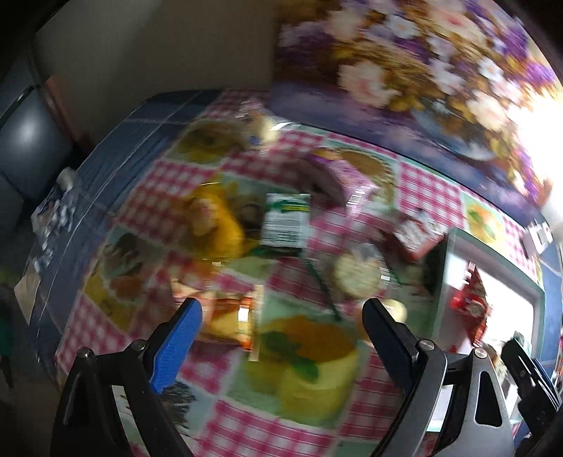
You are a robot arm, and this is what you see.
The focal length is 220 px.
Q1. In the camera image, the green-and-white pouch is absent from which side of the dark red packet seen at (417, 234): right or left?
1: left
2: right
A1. 2

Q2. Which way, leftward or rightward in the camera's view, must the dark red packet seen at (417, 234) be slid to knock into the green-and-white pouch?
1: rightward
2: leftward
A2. 2

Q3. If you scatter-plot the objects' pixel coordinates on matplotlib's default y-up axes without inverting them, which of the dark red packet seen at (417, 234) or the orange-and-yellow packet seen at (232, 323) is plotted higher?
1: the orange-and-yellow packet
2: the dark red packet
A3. 1

